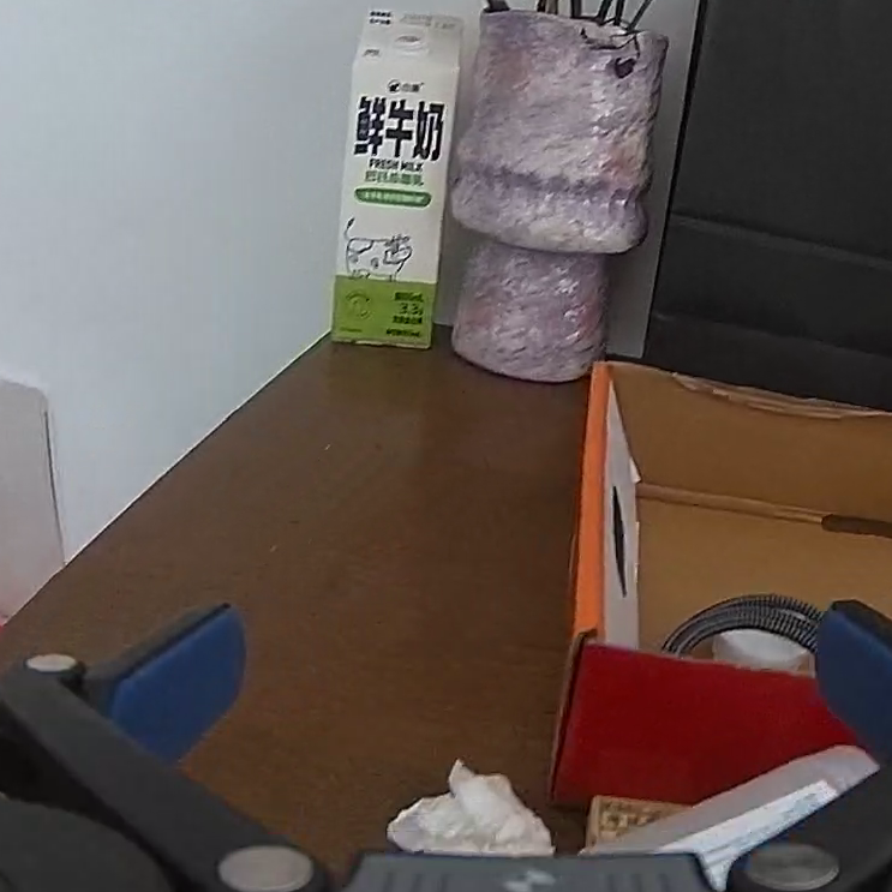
- Starting from the middle of the photo, should the arm slide left or right to touch the red cardboard box seen at [716, 491]?
- right
- If the left half of the photo were blacked out, could you still see the part of the red cardboard box seen at [716, 491]?
- yes
